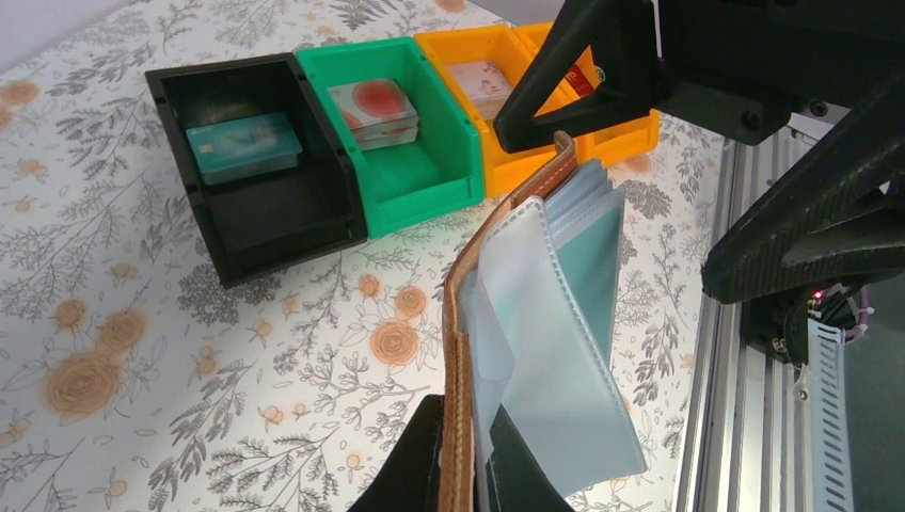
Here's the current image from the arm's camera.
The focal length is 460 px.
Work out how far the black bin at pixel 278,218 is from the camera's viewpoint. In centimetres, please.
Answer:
~41.6 centimetres.
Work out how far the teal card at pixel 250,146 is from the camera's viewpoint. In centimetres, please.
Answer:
~42.5 centimetres.
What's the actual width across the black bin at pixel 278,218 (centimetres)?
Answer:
~12.0 centimetres.
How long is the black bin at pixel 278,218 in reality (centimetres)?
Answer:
~18.3 centimetres.
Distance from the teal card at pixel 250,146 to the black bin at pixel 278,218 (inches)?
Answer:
~2.9 inches.
